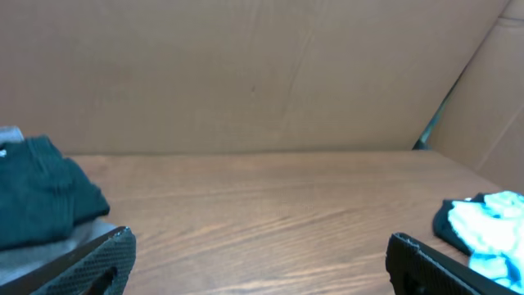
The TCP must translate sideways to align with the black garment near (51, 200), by 0.23 meters left.
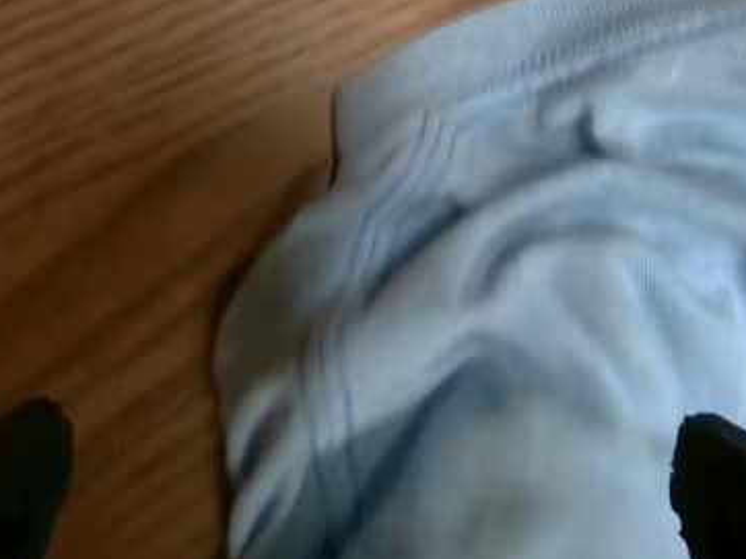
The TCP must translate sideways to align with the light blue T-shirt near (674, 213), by 0.08 meters right.
